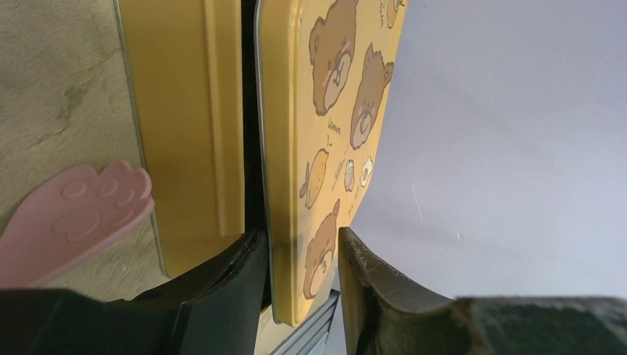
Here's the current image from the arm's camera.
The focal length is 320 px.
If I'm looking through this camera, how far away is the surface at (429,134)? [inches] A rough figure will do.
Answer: Close to 20 in.
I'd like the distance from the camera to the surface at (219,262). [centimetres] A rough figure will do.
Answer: 10 cm, roughly.
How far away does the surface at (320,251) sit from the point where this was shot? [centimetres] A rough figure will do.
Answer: Roughly 19 cm from the viewpoint.
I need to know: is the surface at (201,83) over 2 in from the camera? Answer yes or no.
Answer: Yes
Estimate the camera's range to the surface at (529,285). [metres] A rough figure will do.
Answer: I'd say 0.45 m.
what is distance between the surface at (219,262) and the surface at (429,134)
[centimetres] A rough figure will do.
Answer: Best guess: 47 cm.
